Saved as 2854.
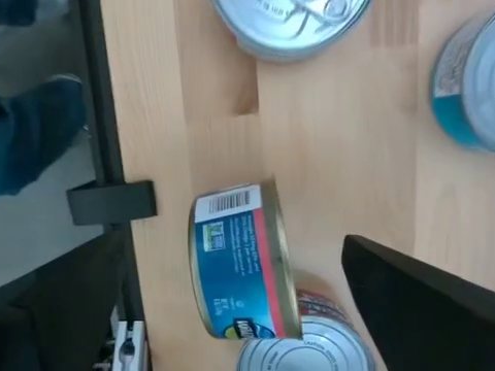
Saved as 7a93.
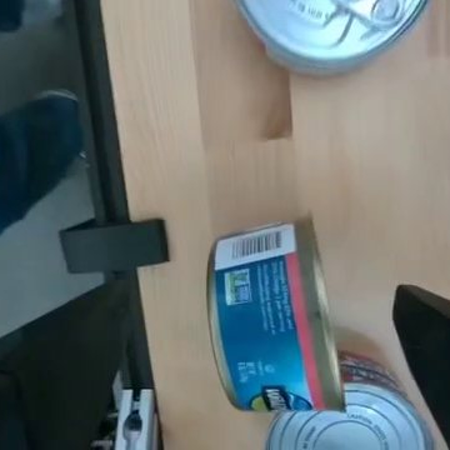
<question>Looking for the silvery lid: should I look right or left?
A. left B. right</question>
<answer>B. right</answer>
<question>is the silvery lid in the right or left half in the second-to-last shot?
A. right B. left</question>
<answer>A. right</answer>
